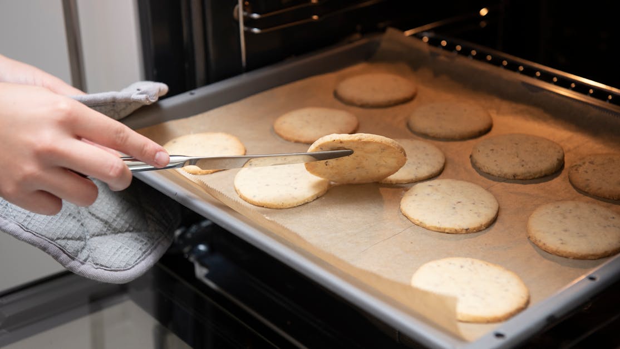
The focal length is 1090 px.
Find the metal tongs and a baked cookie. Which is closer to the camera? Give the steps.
Metal tongs: pixel (237, 160), depth ≈ 72.8 cm
Baked cookie: pixel (474, 288), depth ≈ 65.4 cm
Comparison: 65.4 < 72.8
Answer: baked cookie
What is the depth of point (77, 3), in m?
0.849
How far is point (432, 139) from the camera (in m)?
0.846
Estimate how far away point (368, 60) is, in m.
0.970
